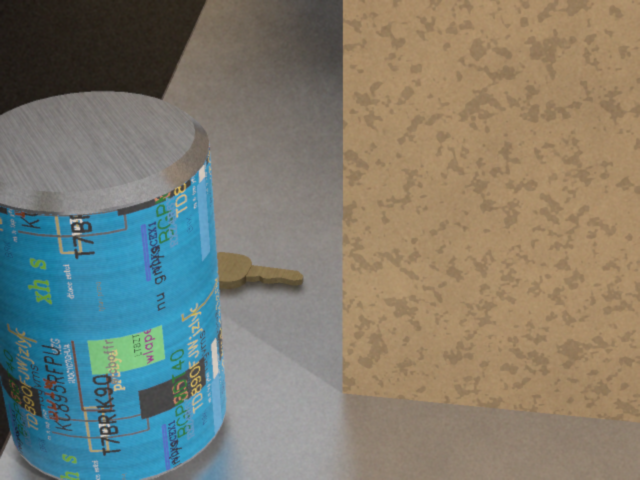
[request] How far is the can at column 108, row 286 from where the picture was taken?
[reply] around 33.9 cm
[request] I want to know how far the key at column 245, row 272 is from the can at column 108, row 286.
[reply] around 14.8 cm
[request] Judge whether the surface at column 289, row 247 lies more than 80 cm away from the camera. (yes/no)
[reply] no
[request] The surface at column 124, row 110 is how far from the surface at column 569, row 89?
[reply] around 13.7 cm
